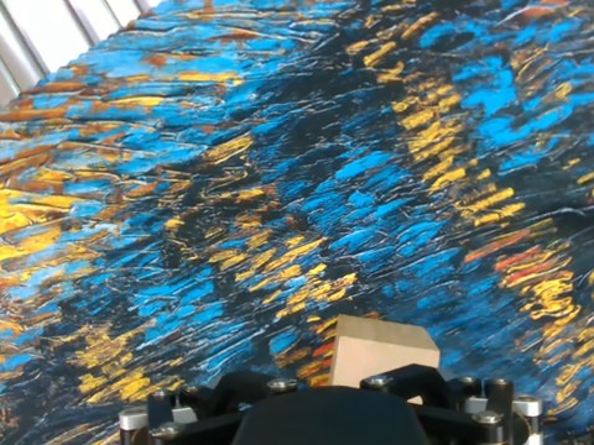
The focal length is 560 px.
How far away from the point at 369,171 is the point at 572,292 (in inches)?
6.28

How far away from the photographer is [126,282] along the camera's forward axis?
1.275 ft

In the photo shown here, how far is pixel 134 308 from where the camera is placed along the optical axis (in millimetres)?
389

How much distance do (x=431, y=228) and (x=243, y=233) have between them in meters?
0.13

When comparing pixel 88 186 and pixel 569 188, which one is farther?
pixel 88 186

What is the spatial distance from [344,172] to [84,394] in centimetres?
23.5

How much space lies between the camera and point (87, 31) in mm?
382

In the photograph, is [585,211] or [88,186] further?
[88,186]

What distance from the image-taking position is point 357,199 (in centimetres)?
37.4

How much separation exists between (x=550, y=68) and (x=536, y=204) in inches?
3.55

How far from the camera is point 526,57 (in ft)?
1.19

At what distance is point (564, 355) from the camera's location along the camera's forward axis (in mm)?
369

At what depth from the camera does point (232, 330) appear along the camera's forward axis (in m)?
0.39

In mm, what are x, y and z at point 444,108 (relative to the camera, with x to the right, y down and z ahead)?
(98, -76, 368)

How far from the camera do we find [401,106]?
370 millimetres

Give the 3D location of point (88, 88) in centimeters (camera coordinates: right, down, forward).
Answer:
(-13.8, -8.9, 38.4)

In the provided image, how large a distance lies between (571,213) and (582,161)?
0.116ft

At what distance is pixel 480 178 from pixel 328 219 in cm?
10.5

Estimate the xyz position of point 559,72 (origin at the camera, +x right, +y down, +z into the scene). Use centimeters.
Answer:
(17.4, -9.9, 36.2)

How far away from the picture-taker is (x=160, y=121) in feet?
1.25
